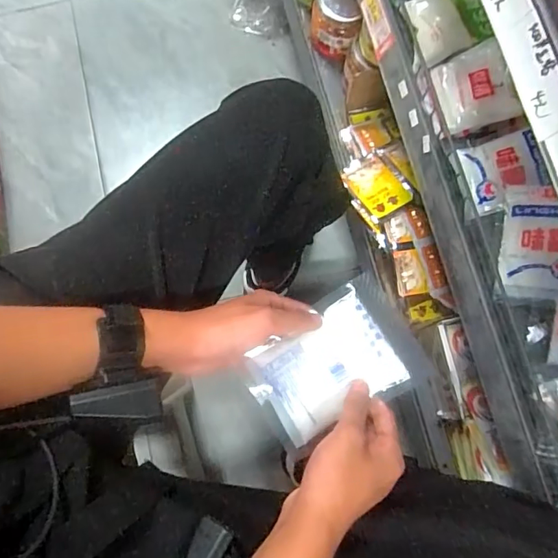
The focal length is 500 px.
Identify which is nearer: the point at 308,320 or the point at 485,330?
the point at 308,320

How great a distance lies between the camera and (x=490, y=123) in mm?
601

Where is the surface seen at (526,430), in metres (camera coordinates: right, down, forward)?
(0.271, 0.165, 0.550)

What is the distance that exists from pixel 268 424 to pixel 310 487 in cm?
54.0

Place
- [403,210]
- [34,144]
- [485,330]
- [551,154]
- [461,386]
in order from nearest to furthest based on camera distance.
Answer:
[551,154], [485,330], [461,386], [403,210], [34,144]

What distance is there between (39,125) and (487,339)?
1.060m

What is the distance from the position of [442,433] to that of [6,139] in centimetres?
110.0

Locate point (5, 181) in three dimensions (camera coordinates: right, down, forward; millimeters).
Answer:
(-604, -214, 1089)

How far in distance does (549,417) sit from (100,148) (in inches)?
39.90

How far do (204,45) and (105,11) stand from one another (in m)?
0.251

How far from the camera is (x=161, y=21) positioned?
1.160 m

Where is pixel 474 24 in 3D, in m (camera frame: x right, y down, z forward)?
(0.237, -0.308, 0.610)

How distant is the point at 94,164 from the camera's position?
1.114 metres

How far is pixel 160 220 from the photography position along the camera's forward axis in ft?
1.713

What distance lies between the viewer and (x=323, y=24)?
901 mm

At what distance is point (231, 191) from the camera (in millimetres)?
524

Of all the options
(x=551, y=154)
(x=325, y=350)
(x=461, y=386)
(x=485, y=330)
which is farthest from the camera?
(x=461, y=386)

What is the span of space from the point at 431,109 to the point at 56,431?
54.2 cm

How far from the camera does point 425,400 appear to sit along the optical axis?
0.803 metres

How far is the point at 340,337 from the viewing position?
47.0 cm

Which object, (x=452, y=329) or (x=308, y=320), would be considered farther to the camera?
(x=452, y=329)

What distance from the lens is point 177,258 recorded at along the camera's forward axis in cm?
54.4

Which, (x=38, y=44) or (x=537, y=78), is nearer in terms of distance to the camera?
(x=537, y=78)
